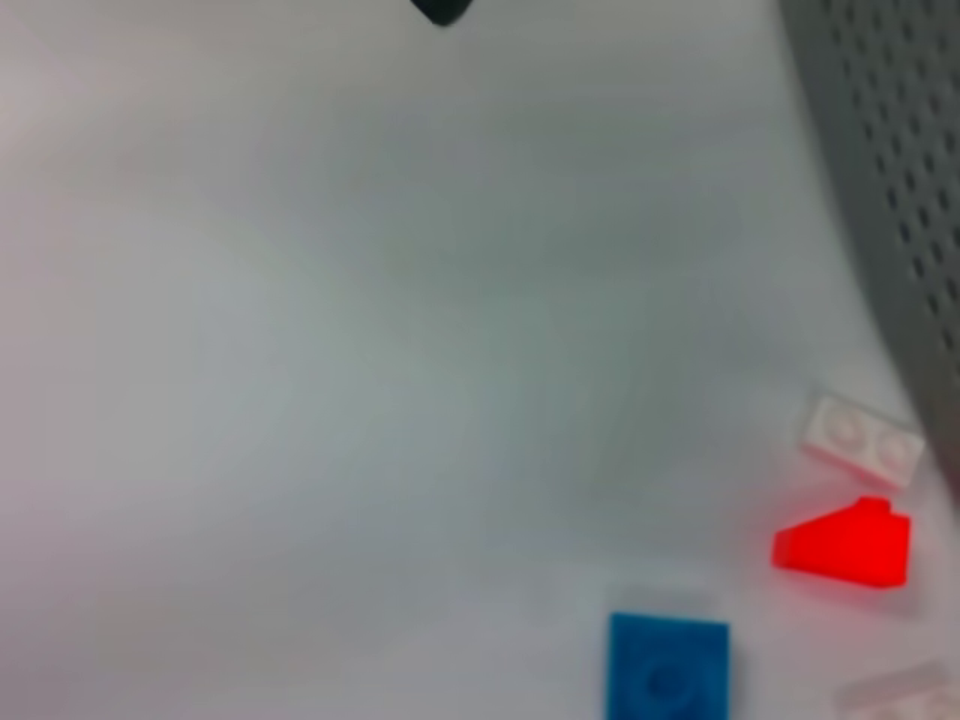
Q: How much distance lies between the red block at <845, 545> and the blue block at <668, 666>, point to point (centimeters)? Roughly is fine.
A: Approximately 6 cm
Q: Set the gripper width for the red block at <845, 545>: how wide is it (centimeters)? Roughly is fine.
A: Approximately 2 cm
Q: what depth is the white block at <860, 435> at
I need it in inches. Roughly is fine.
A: Approximately 11 in
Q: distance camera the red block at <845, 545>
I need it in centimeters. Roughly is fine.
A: Approximately 26 cm
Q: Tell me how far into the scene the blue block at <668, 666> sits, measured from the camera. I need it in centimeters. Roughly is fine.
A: Approximately 26 cm
